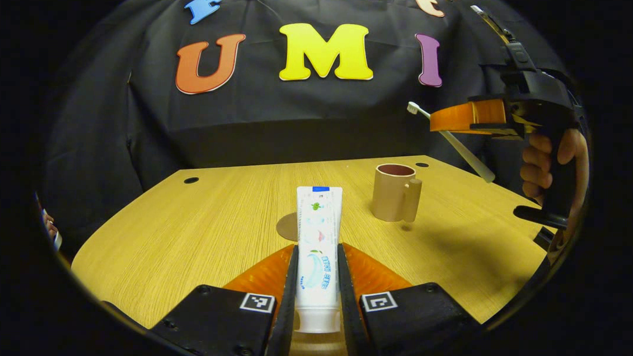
please estimate depth for the spot at (374, 115)

The distance from the camera to the spot at (374, 115) is 65.2 cm.

I'm wondering how far the spot at (217, 153) is from the spot at (374, 115).

The spot at (374, 115) and the spot at (217, 153) are 61.6 cm apart.

Say the depth of the spot at (314, 65).

The spot at (314, 65) sits 55.5 cm from the camera.

